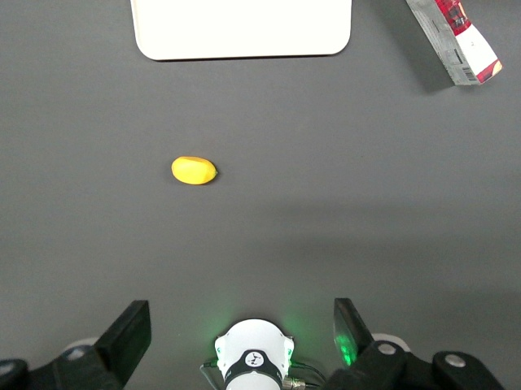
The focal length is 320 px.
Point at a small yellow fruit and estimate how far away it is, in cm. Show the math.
Position in the image: (194, 171)
Edges: (171, 170), (217, 170)
Span in the image = 217 - 171 = 46 px
True span ≈ 8.9 cm
Depth = focal length * true span / span in the image = 320 * 8.9 / 46 = 61.9 cm
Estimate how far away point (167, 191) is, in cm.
64.7
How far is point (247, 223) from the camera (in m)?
0.666
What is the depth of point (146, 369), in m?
0.788
